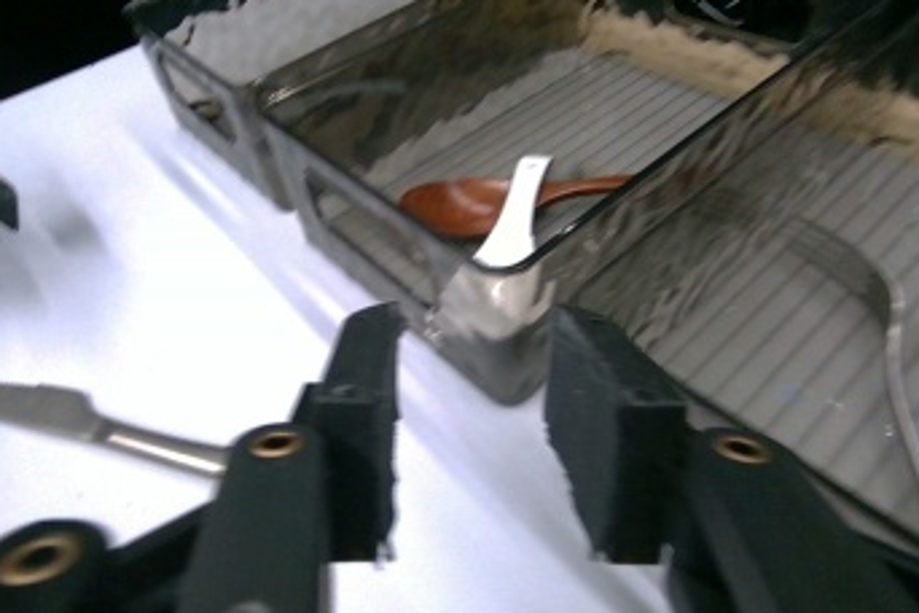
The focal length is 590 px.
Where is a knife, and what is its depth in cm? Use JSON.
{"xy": [47, 407], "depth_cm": 25.5}
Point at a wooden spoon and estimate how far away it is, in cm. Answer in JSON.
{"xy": [458, 205], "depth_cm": 27.6}
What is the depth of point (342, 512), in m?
0.073
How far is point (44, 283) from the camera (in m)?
0.316
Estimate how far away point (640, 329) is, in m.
0.226
